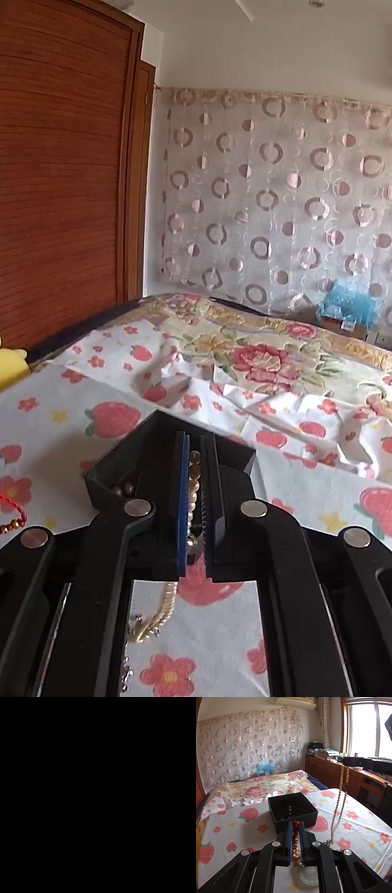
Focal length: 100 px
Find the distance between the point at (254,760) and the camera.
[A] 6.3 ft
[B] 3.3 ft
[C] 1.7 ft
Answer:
[A] 6.3 ft
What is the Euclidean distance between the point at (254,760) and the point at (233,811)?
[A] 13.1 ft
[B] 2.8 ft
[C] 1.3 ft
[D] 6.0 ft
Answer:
[D] 6.0 ft
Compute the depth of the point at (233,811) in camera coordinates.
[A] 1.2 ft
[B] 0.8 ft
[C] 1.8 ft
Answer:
[A] 1.2 ft
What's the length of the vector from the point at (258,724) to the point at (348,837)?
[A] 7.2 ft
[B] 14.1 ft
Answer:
[A] 7.2 ft
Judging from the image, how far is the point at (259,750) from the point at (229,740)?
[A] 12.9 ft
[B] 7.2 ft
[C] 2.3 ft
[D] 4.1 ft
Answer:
[C] 2.3 ft
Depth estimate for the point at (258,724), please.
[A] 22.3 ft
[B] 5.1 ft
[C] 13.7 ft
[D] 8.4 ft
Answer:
[B] 5.1 ft
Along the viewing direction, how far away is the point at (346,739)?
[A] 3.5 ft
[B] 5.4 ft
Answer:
[B] 5.4 ft
